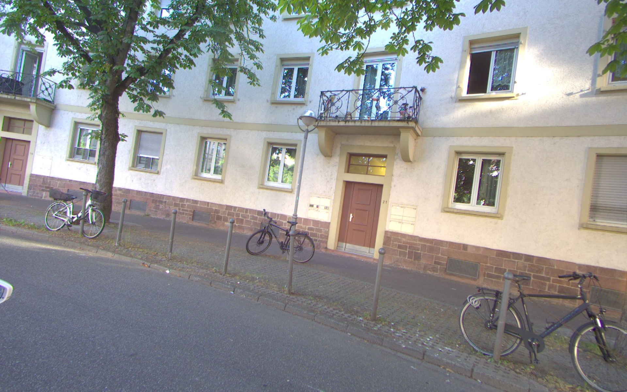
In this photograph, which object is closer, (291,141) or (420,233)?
(420,233)

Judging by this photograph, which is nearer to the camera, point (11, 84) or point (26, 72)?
point (11, 84)

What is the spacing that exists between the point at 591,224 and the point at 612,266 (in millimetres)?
913

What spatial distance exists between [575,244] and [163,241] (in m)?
10.0

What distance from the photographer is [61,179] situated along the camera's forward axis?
1378 cm

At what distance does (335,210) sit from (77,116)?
1195 cm

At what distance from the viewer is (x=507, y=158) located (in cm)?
823

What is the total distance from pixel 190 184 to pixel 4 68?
32.9 ft

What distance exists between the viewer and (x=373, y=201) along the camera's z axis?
403 inches

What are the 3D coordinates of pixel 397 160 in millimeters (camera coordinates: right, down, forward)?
(2485, -1296, 9729)

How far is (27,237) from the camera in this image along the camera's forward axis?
7.20 meters

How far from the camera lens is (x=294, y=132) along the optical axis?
37.2ft

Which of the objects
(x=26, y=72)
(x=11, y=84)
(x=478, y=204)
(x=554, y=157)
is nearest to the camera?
(x=554, y=157)

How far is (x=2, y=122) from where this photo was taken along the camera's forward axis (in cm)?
1401

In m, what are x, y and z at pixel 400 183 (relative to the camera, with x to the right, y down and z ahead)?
(2.56, -0.61, 9.65)

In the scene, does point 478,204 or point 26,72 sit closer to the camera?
point 478,204

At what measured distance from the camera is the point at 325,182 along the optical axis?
10.8 meters

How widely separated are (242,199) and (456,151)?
7378 millimetres

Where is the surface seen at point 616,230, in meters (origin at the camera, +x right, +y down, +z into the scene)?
(6.48, 0.54, 6.91)

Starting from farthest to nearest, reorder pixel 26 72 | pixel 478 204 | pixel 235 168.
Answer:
1. pixel 26 72
2. pixel 235 168
3. pixel 478 204

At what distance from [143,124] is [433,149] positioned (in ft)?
37.3

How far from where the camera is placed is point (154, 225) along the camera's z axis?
11341 mm

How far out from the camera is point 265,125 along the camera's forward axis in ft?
38.7
